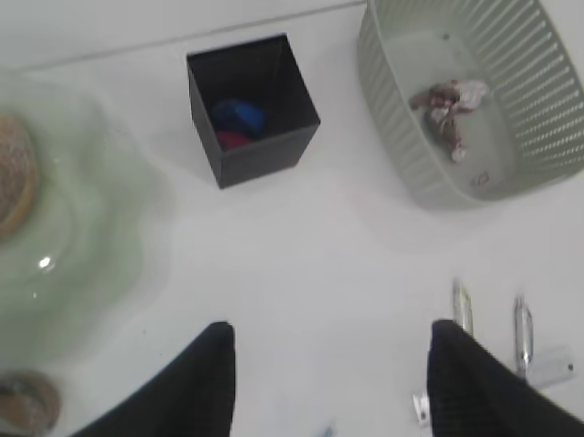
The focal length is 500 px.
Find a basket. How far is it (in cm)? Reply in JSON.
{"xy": [530, 136], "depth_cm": 46.5}
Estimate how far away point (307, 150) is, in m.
0.447
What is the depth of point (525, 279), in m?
0.471
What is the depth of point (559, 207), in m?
0.493
